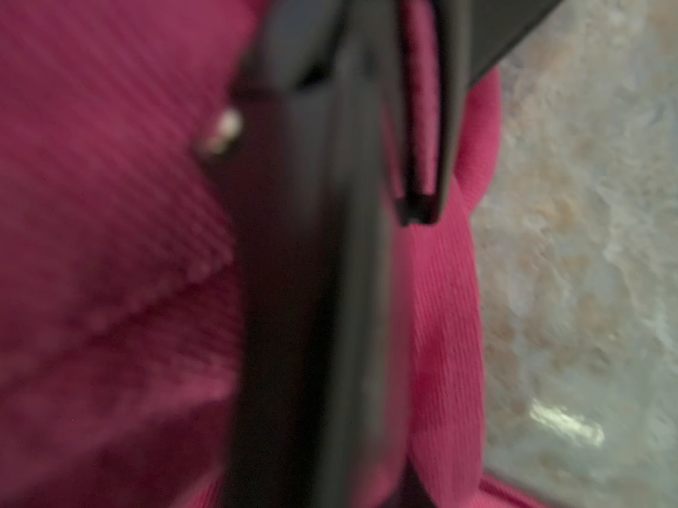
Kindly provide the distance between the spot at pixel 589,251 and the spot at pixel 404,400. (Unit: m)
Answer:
It comes to 0.075 meters.
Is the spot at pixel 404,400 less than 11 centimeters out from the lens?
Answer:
Yes
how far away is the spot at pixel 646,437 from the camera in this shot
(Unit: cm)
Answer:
Approximately 8.4 centimeters.
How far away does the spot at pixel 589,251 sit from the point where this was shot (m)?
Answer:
Looks like 0.088 meters.
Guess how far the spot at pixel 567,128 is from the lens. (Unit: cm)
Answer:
The spot at pixel 567,128 sits about 8.9 centimeters away.
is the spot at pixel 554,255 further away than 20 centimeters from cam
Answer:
No
